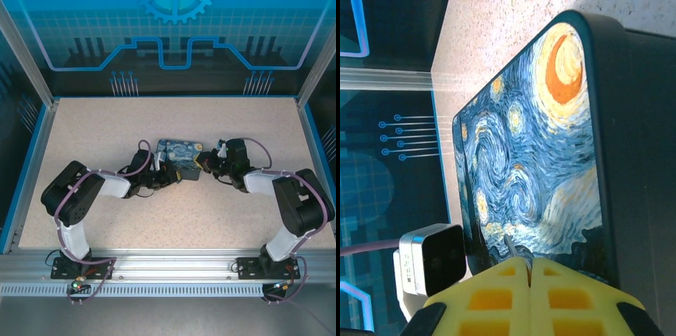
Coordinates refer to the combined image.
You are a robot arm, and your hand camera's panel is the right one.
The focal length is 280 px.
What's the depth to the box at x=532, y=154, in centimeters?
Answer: Roughly 11.0 centimeters
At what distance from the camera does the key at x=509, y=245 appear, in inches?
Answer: Roughly 5.5 inches
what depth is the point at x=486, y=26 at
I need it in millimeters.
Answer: Roughly 341 millimeters
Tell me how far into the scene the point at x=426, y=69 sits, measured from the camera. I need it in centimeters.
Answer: Roughly 76.9 centimeters
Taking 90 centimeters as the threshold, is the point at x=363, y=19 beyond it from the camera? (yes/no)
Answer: No
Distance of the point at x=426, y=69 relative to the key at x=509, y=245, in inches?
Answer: Roughly 29.0 inches
